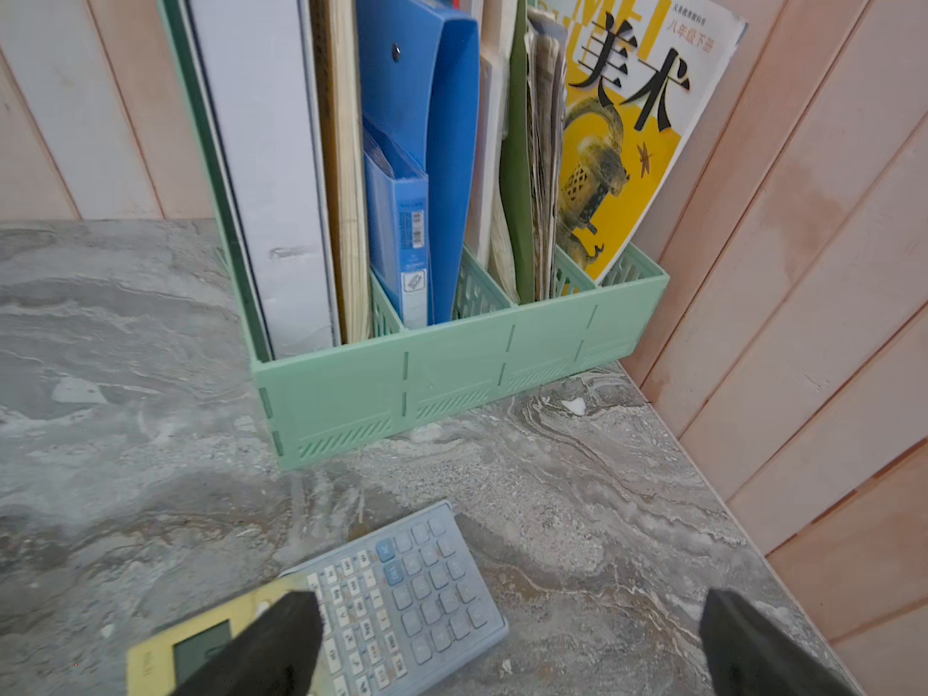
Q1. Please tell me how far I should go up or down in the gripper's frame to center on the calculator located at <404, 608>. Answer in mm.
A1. Down 119 millimetres

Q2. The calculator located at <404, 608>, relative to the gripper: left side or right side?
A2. Left

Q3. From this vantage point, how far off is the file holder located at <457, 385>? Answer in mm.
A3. 316 millimetres

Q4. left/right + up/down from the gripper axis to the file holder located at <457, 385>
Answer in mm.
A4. Left 44 millimetres, down 61 millimetres

